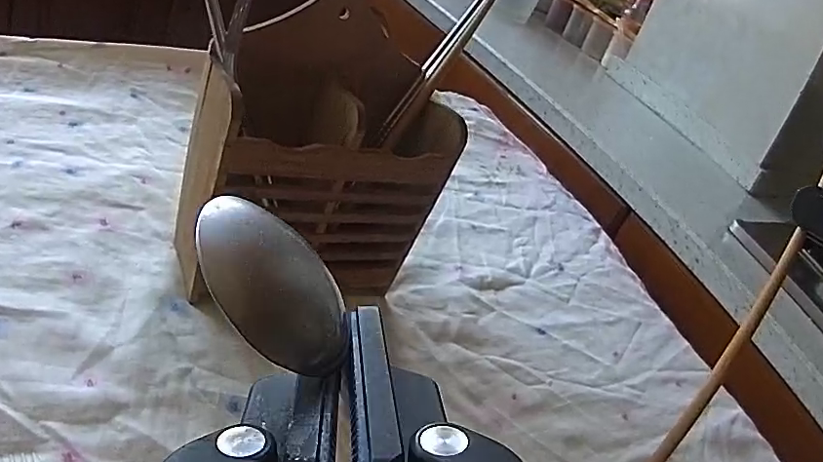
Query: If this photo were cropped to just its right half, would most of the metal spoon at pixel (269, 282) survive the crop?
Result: No
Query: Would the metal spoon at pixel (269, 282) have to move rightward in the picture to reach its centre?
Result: Yes
